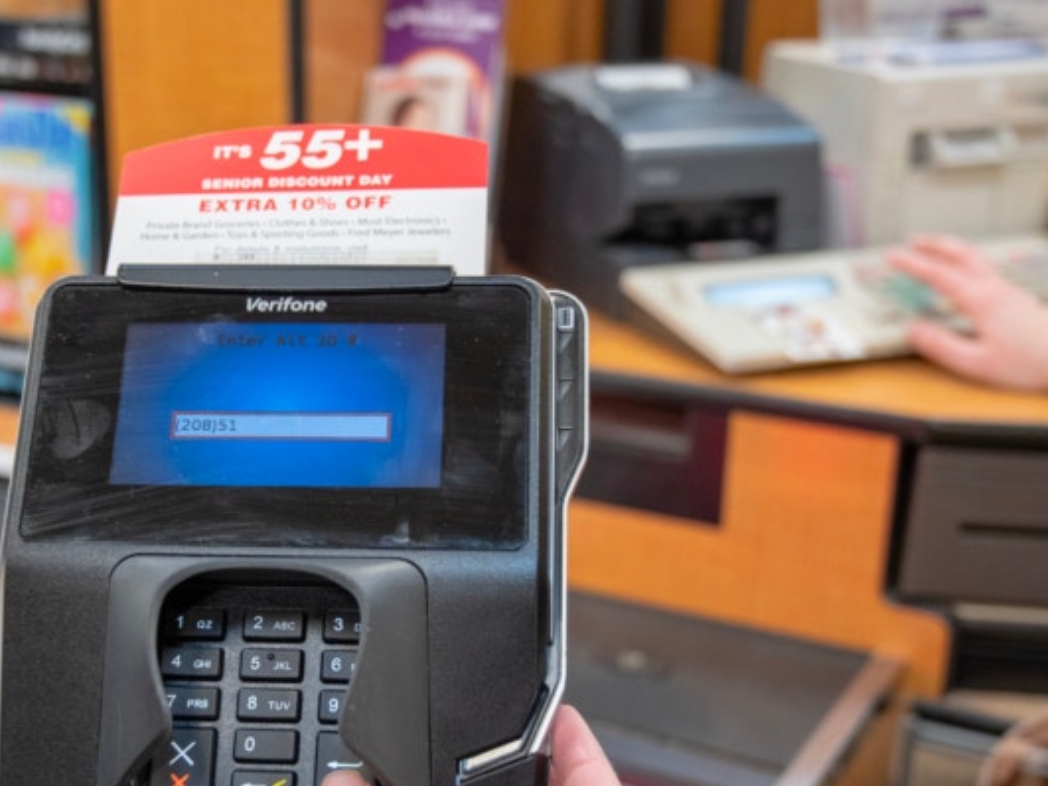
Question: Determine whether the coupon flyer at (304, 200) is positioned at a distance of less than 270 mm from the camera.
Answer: No

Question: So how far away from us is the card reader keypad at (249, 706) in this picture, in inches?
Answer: Roughly 24.6 in

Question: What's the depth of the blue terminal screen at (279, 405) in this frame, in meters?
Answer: Roughly 0.661 m

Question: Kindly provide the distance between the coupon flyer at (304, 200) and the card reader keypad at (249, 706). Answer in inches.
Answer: Roughly 6.1 in

